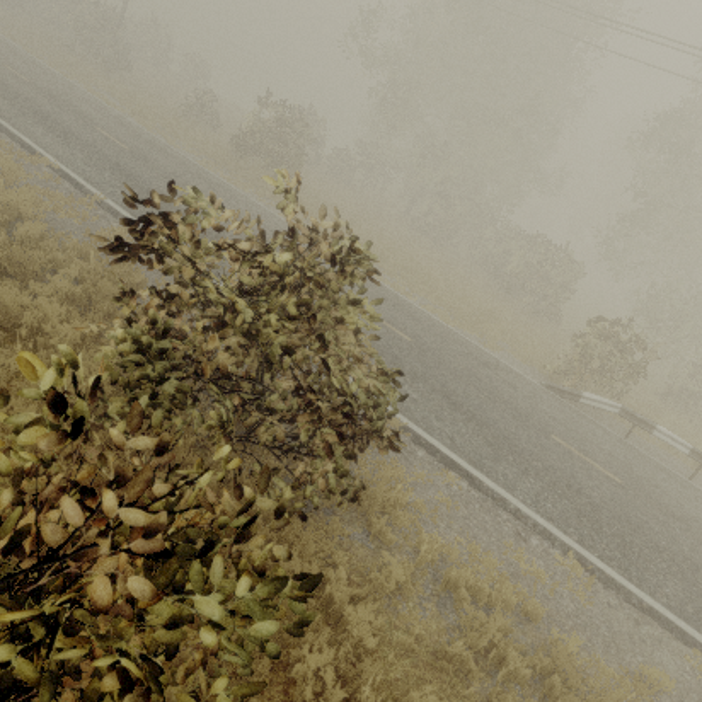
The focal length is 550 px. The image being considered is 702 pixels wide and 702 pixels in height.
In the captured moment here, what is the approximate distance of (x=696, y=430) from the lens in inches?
770

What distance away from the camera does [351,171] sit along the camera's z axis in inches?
1374

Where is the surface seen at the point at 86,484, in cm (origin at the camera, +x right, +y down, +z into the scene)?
(-100, 51, 210)

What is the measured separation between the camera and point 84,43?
32.3 metres

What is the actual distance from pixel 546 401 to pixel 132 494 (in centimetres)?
1400

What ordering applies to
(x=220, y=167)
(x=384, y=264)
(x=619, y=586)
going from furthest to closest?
(x=220, y=167)
(x=384, y=264)
(x=619, y=586)

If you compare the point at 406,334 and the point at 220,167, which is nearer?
the point at 406,334

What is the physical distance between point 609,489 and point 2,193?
13.3m

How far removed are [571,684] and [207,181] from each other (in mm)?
18222

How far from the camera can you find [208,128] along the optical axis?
94.5ft

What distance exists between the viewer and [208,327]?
17.6ft

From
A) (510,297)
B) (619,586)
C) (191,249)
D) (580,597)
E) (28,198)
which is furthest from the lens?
(510,297)

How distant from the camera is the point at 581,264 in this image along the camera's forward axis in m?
23.7

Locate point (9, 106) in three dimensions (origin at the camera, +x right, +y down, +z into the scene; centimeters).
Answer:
(-1005, -719, 1689)

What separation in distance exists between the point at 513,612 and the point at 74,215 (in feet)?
37.8

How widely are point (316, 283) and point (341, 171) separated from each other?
30.9 metres

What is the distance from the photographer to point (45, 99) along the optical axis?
63.4 feet

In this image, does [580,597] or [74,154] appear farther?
[74,154]

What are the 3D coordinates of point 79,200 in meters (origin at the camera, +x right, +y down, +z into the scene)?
(-6.19, -3.42, 12.93)

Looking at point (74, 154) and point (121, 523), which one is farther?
point (74, 154)

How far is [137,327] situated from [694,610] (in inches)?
370

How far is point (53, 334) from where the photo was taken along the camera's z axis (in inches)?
306
